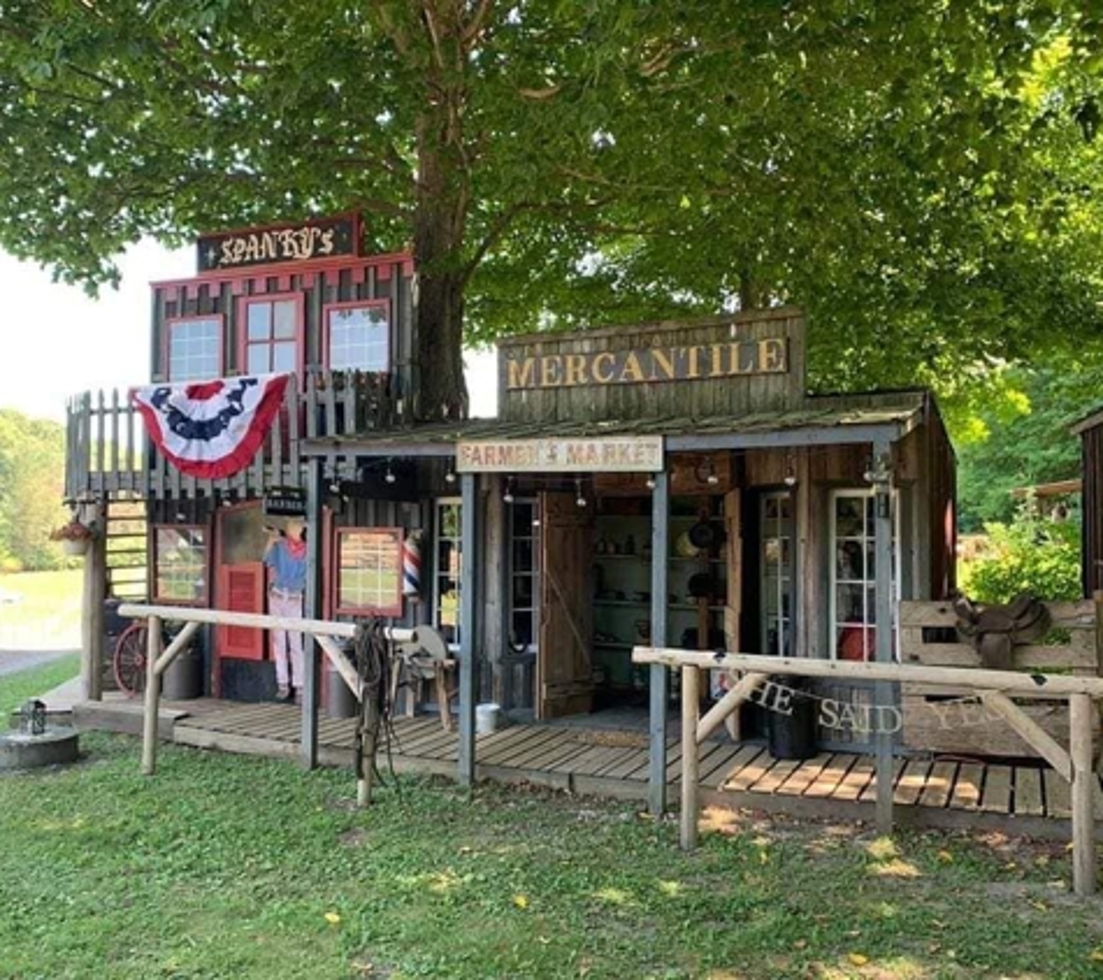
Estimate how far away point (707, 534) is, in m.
9.92
